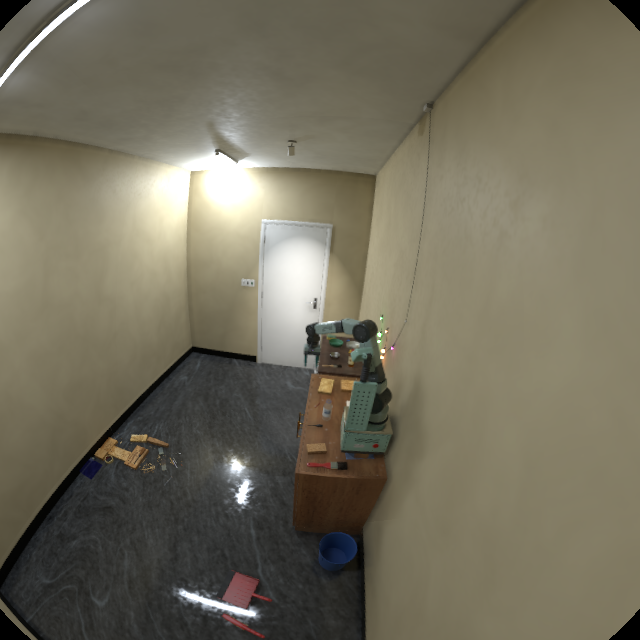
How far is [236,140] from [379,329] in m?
2.043

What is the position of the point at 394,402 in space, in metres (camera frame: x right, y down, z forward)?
(0.420, 0.465, 1.376)

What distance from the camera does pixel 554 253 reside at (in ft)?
1.151

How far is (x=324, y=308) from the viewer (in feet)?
11.302

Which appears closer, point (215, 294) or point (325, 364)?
point (325, 364)

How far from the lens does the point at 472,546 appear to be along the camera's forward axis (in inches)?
15.56

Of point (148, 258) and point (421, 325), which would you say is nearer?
point (421, 325)

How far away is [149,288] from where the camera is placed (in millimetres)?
2555

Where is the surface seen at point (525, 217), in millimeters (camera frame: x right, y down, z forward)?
(474, -236, 434)

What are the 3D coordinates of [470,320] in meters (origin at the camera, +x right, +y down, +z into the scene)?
(0.454, 0.002, 0.695)

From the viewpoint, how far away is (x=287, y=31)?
501 mm

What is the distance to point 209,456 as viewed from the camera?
6.676 feet

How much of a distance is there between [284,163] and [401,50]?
7.782ft

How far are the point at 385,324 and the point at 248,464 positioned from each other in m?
1.707

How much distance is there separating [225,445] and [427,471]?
6.693 feet

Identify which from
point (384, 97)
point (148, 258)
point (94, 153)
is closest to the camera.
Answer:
point (384, 97)

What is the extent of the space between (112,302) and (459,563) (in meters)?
2.969

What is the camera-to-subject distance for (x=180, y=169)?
2.634 meters

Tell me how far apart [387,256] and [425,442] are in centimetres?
149.6

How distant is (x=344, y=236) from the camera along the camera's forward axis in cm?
311.1

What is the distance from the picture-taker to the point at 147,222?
90.34 inches

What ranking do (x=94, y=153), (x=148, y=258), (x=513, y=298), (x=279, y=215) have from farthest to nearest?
(x=279, y=215) > (x=148, y=258) > (x=94, y=153) > (x=513, y=298)

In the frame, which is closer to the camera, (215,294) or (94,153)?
(94,153)
